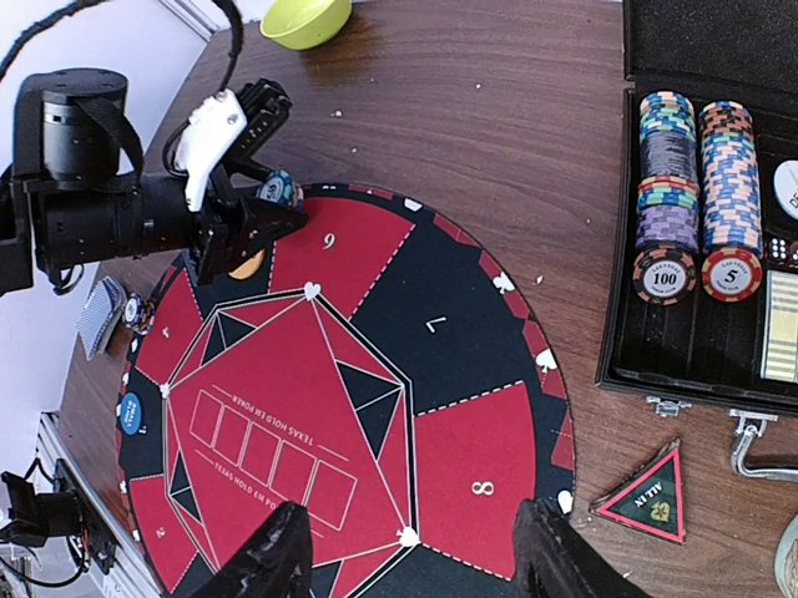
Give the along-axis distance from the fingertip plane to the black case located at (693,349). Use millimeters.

About 120 millimeters

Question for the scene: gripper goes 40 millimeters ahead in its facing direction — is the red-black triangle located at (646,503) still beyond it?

Yes

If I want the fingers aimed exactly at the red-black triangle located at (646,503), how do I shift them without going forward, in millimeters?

141 millimeters right, 107 millimeters down

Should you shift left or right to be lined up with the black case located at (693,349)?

Right

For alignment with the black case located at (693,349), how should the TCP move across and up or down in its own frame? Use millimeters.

172 millimeters right, 27 millimeters down

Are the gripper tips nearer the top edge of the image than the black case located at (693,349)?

No

